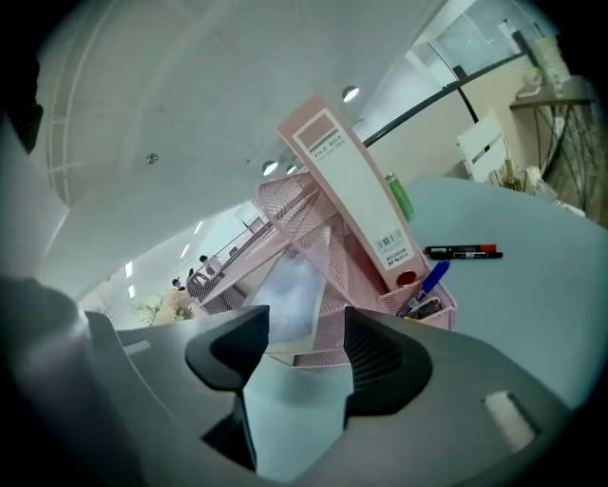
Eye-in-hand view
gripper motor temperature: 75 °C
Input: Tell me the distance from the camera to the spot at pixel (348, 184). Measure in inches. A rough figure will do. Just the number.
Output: 5
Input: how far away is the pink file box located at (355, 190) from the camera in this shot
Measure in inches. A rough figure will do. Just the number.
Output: 5
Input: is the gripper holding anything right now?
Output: no, it's empty
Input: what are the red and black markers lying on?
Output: the light blue table
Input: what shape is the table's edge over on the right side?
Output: it's curved, like a rounded tabletop.
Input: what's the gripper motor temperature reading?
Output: 75 °C
